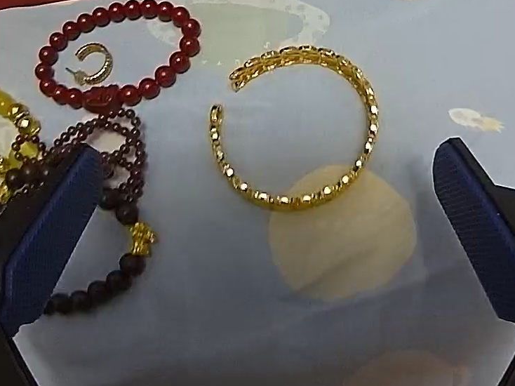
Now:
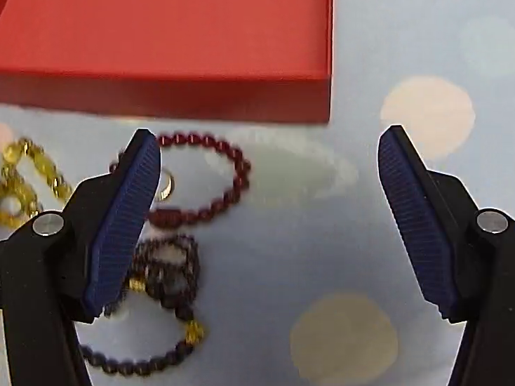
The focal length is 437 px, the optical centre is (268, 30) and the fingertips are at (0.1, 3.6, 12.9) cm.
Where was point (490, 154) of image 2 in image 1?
out of view
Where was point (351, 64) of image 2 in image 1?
out of view
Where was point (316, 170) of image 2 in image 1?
[277, 19]
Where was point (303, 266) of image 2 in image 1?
[274, 134]
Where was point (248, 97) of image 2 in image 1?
out of view
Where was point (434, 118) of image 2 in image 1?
out of view
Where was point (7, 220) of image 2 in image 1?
out of view
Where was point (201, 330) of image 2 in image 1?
[149, 234]
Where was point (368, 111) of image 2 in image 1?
out of view
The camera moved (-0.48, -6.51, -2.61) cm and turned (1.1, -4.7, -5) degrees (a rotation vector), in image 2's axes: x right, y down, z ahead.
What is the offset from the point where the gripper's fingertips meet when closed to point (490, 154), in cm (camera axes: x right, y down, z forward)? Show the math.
Match in image 1: out of view, so can't triangulate
Estimated depth ~ 18.8 cm
Right of the camera ~ 10.9 cm
Down from the camera ~ 6.1 cm
From the fingertips = (right, down, depth) - fingertips = (10.9, 6.1, 18.8) - (0.1, 3.6, 12.9) = (10.8, 2.5, 5.9) cm
Would closing now pinch that exact spot? no
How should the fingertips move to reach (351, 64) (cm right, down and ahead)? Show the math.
Match in image 1: out of view, so can't triangulate
Estimated depth ~ 22.7 cm
Right of the camera = (x - centre x) * depth / focal length = (351 - 268) * 22.7 / 437 = 4.3 cm
Down from the camera = (y - centre y) * depth / focal length = (64 - 30) * 22.7 / 437 = 1.8 cm
From the fingertips = (right, down, depth) - fingertips = (4.3, 1.8, 22.7) - (0.1, 3.6, 12.9) = (4.2, -1.8, 9.8) cm
Would closing now pinch that exact spot? no
